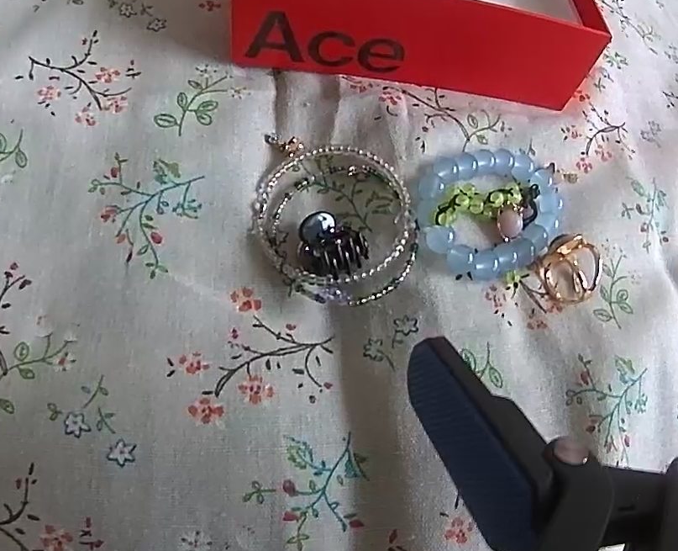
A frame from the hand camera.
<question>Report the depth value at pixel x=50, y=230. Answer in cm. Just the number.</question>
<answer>17.8</answer>
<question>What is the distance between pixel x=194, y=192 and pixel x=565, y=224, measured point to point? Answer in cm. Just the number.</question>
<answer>16.7</answer>
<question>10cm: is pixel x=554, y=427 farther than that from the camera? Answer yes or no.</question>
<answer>yes</answer>
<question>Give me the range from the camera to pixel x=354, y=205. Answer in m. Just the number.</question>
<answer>0.209</answer>
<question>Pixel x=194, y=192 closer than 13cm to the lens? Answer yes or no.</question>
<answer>no</answer>
